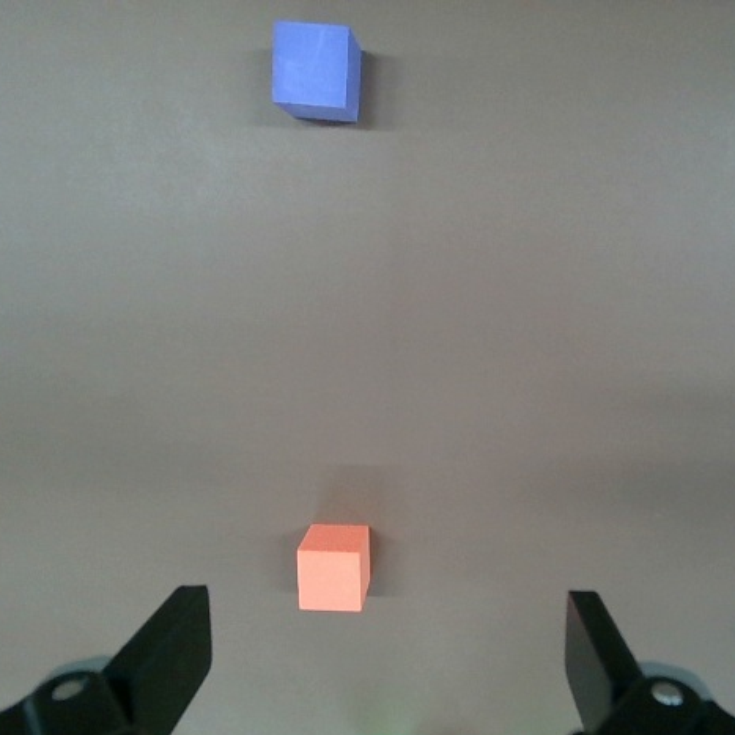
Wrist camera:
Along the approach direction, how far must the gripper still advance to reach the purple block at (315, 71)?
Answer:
~349 mm.
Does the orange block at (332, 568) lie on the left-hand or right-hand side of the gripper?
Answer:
Left.
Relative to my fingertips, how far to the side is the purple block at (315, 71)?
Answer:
Left 79 mm.
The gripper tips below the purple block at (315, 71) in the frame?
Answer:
Yes.
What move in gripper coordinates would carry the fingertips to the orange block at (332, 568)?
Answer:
Left 81 mm / down 167 mm / forward 398 mm.
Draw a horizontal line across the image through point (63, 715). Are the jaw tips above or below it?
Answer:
Above.
